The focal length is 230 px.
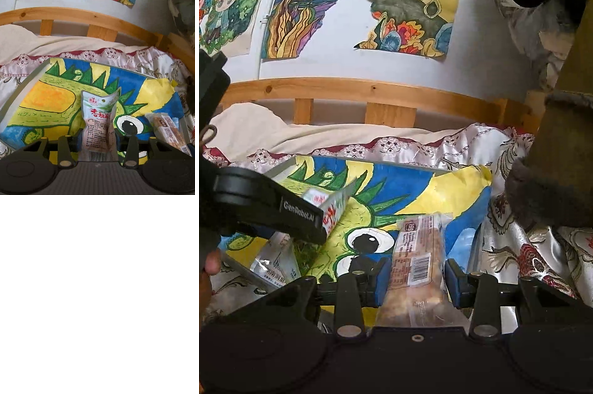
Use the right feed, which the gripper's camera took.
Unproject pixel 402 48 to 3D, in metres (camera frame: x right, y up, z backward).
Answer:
(0.009, 0.381, -0.511)

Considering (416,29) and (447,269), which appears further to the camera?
(416,29)

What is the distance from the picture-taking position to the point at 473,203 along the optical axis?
0.896 ft

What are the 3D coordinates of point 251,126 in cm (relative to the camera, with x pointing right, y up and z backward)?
(-35.6, 17.4, -46.7)

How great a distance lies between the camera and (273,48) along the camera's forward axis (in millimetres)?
496

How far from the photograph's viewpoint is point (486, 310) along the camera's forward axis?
6.3cm

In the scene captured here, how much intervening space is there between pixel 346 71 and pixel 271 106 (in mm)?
215

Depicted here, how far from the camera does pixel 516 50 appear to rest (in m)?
0.481

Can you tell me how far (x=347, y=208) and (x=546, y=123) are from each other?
26.0cm

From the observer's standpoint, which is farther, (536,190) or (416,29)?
(416,29)

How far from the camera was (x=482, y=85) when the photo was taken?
1.773 ft

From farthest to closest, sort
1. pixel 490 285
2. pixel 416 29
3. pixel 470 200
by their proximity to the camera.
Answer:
pixel 416 29 → pixel 470 200 → pixel 490 285

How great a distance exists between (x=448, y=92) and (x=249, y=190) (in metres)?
0.514

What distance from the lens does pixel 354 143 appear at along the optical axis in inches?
18.00

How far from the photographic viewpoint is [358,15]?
18.46 inches

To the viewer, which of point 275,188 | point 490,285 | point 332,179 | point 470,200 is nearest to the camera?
point 490,285

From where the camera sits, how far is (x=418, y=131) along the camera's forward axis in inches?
19.62

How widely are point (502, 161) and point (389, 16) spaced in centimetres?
47.4

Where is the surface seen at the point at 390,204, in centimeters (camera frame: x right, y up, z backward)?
(-0.8, -1.0, -32.0)

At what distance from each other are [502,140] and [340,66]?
448 mm

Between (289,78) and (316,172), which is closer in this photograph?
(316,172)

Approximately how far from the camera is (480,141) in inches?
14.79

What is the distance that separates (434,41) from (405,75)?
0.406 ft
